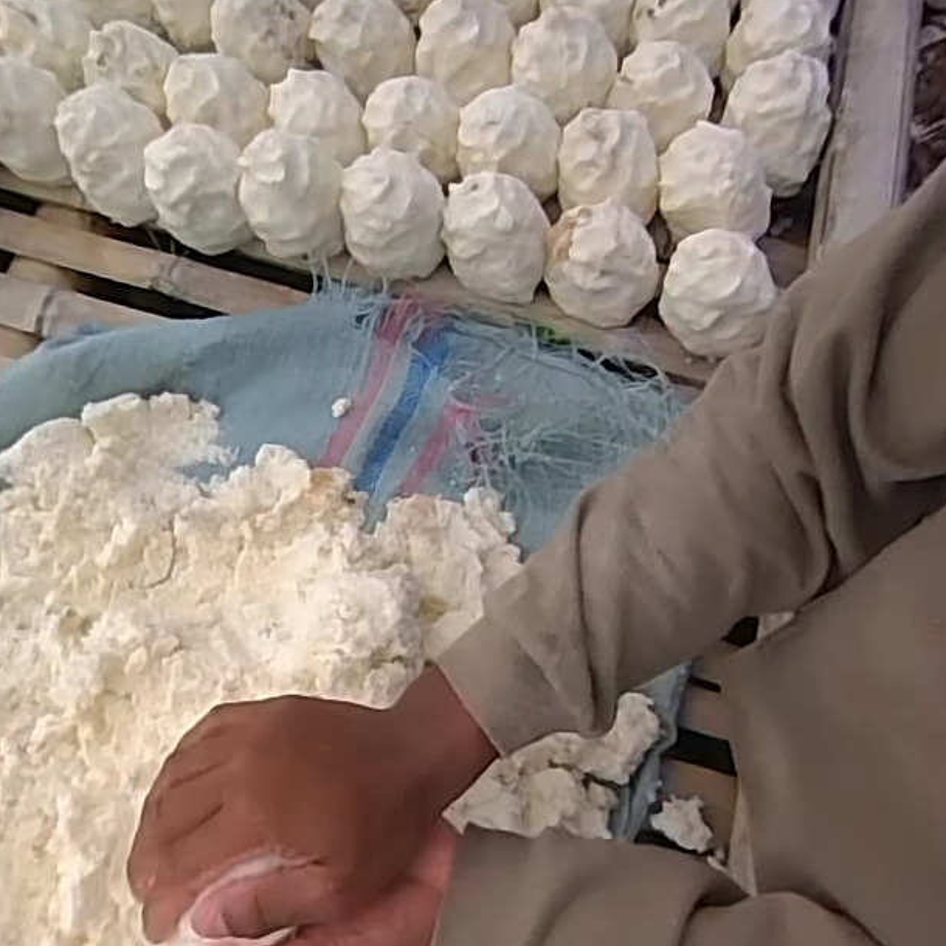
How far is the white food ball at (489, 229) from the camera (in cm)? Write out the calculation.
Opposite edges: (497, 172), (497, 301)
Real size ≈ 10.8 cm
Size in the image = 301 − 172 = 129 px
Focal length ≈ 880 px
Distance from the camera = focal length × real size / size in the image = 880 × 10.8 / 129 = 73.7 cm
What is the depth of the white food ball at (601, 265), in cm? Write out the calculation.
Opposite edges: (602, 203), (602, 329)
Real size ≈ 10.4 cm
Size in the image = 329 − 203 = 126 px
Distance from the camera = focal length × real size / size in the image = 880 × 10.4 / 126 = 72.6 cm
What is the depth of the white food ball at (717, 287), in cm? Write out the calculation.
Opposite edges: (716, 228), (716, 360)
Real size ≈ 10.7 cm
Size in the image = 360 − 228 = 132 px
Distance from the camera = focal length × real size / size in the image = 880 × 10.7 / 132 = 71.3 cm
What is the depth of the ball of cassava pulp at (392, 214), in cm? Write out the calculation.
Opposite edges: (392, 150), (392, 281)
Real size ≈ 10.8 cm
Size in the image = 281 − 150 = 131 px
Distance from the camera = focal length × real size / size in the image = 880 × 10.8 / 131 = 72.5 cm
